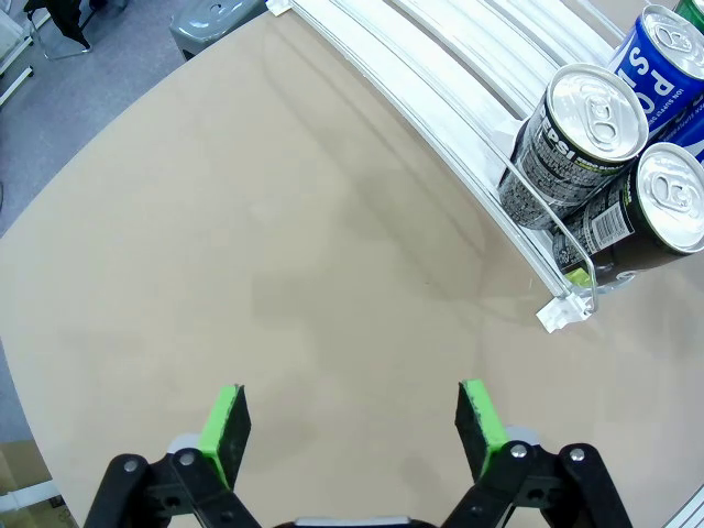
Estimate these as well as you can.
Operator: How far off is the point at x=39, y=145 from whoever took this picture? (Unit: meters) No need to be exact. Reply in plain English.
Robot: The camera is 1.45 m from the point at x=39, y=145.
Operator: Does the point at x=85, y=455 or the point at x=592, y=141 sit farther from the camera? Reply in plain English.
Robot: The point at x=85, y=455 is more distant.
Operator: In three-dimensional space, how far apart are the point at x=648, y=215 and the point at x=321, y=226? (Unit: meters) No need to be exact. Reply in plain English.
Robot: The distance is about 0.21 m.
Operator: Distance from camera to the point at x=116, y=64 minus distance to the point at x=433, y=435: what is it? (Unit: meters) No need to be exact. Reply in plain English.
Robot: By about 1.23 m.
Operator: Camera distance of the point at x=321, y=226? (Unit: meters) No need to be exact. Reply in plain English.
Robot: 0.28 m.
